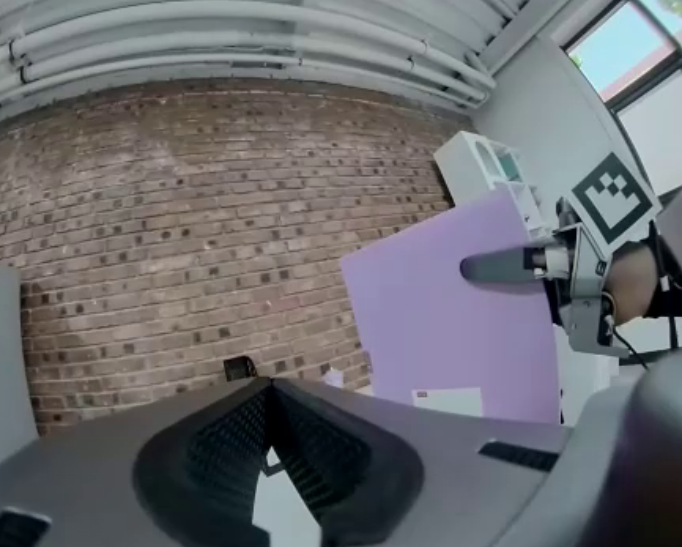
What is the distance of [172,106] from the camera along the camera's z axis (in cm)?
84.9

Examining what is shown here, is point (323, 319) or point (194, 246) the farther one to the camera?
point (323, 319)

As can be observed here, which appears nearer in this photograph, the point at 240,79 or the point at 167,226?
the point at 167,226

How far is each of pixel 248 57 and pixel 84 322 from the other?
1535 millimetres

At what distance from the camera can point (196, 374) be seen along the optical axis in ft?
2.354

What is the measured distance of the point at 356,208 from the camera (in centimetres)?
120.4

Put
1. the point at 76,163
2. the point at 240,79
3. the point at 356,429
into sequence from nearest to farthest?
the point at 356,429 → the point at 76,163 → the point at 240,79

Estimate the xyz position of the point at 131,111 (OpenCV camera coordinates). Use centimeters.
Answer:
(-101.0, -84.4, 73.8)

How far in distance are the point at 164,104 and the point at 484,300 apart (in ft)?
4.889

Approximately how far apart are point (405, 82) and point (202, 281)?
199.1cm

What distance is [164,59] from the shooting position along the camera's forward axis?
70.0 cm

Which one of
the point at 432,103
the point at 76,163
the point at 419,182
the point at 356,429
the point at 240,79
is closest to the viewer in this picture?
the point at 356,429

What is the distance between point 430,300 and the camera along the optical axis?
0.942 ft

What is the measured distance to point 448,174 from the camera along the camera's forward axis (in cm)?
151.3

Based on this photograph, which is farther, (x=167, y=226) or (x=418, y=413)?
(x=167, y=226)

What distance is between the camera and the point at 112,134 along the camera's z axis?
0.679 meters

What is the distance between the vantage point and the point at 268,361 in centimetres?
85.5

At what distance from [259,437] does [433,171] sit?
1848 millimetres

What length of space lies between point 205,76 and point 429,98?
1.950m

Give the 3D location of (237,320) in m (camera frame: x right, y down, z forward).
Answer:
(-0.384, 0.185, 0.828)

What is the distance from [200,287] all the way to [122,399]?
52.6cm

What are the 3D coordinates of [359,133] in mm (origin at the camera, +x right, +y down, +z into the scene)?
(151, -862, 1367)

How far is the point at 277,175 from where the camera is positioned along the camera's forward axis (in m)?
1.037
